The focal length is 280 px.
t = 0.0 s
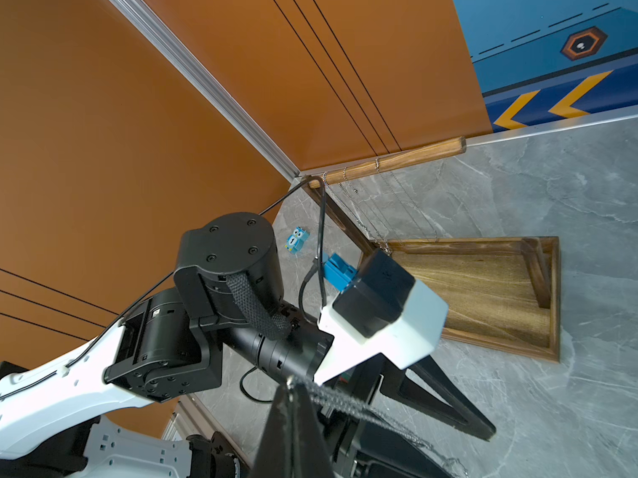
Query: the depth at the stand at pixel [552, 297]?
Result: 386 millimetres
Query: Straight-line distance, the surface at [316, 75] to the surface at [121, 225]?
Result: 592 millimetres
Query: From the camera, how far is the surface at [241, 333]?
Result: 232 millimetres
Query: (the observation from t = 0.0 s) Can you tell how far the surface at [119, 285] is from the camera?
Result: 669 millimetres
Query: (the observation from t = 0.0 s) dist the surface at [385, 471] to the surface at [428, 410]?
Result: 55 millimetres
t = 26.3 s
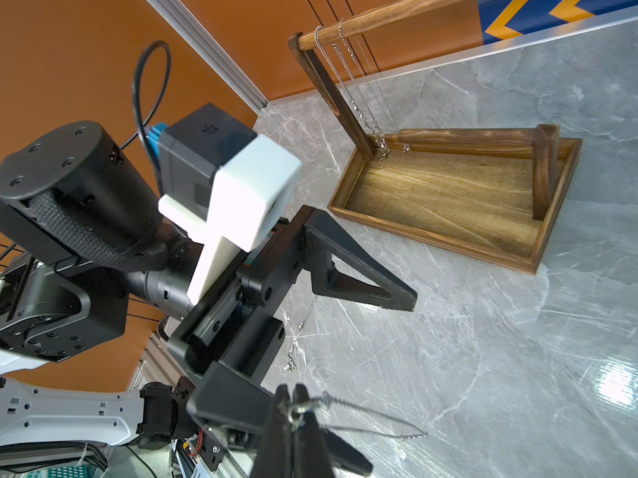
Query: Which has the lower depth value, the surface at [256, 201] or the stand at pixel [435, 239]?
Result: The surface at [256, 201]
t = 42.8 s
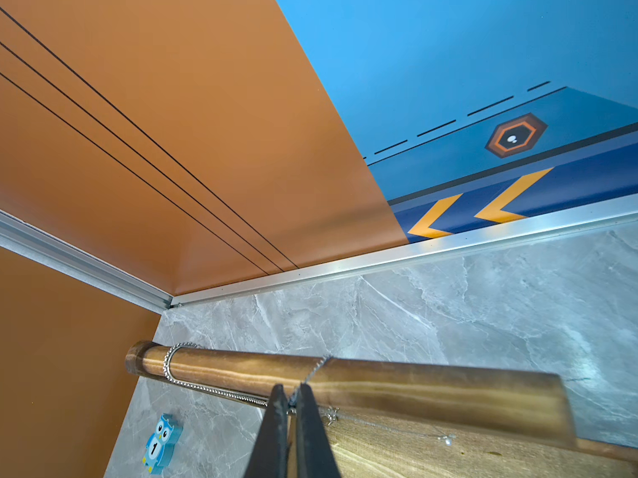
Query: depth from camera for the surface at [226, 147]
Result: 320 millimetres
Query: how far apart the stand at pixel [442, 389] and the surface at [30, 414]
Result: 709 millimetres
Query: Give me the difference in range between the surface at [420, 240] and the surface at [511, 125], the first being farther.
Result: 152 millimetres
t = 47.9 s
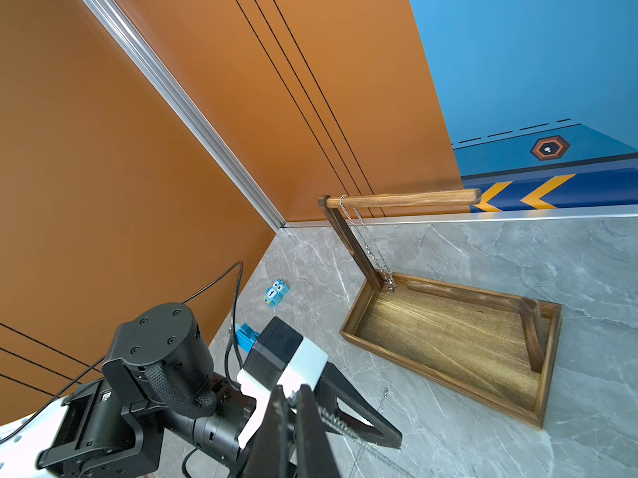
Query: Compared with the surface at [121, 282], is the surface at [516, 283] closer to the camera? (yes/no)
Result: Yes
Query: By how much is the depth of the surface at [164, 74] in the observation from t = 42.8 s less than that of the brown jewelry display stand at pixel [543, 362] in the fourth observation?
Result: 130 millimetres
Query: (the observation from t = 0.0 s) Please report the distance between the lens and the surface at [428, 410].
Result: 229 millimetres
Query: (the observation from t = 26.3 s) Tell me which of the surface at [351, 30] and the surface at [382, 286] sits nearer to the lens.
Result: The surface at [382, 286]
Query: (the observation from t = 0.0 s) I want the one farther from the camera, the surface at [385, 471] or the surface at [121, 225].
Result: The surface at [121, 225]
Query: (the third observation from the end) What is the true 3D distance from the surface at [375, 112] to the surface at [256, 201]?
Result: 569 millimetres
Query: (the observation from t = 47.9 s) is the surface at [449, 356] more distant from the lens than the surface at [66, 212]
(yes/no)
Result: No
